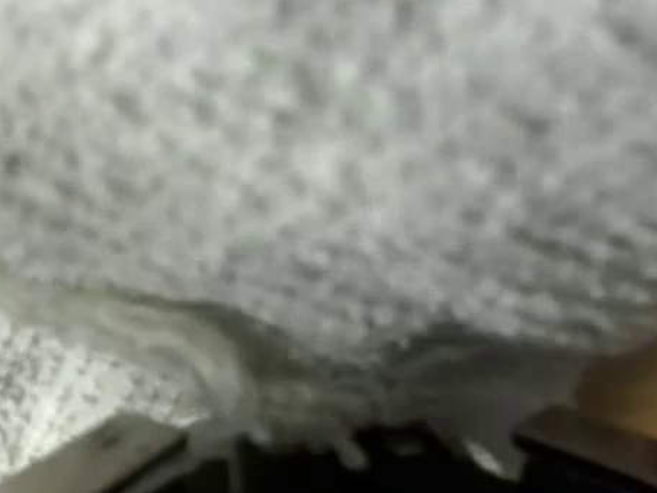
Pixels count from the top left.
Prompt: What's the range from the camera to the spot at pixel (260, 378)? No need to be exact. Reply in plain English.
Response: Seen from the camera, the spot at pixel (260, 378) lies at a depth of 5 in.

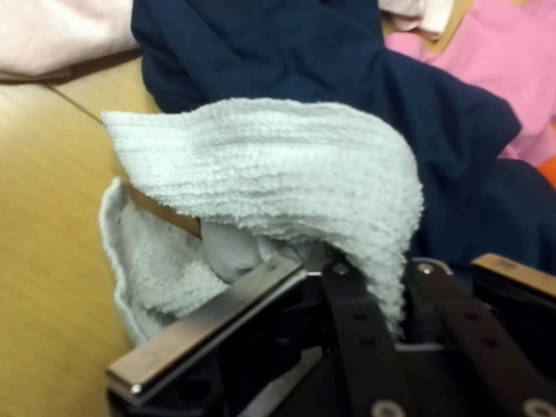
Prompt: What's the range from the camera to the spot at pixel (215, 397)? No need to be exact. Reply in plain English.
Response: Seen from the camera, the spot at pixel (215, 397) lies at a depth of 3 in.

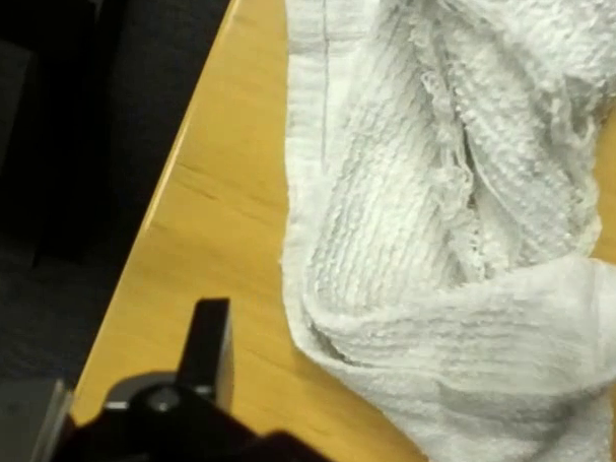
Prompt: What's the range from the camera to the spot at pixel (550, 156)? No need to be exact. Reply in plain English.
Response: Seen from the camera, the spot at pixel (550, 156) lies at a depth of 9 in.

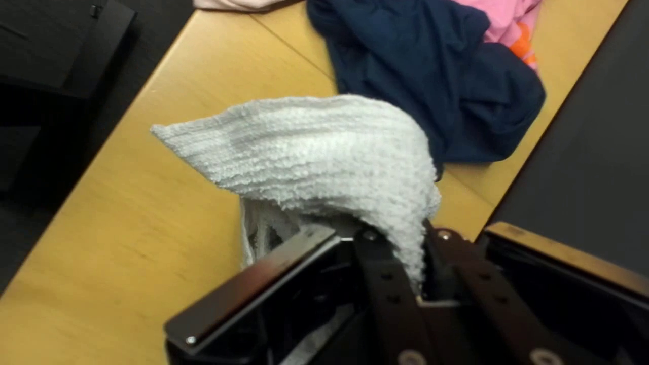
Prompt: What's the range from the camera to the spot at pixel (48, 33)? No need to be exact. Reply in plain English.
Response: Seen from the camera, the spot at pixel (48, 33) lies at a depth of 37 in.

